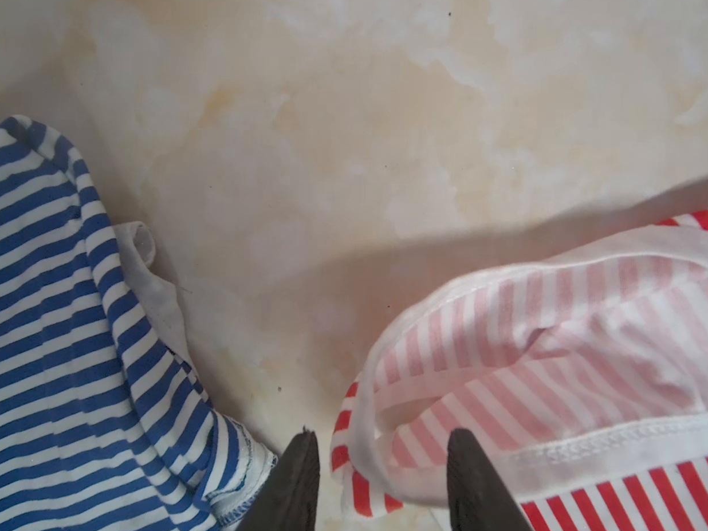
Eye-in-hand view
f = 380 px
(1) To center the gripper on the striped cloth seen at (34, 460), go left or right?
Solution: Left
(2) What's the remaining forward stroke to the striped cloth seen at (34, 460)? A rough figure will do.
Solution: 0.04 m
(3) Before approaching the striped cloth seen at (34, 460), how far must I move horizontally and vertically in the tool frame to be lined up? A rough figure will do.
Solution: 0.13 m left / 0.05 m down
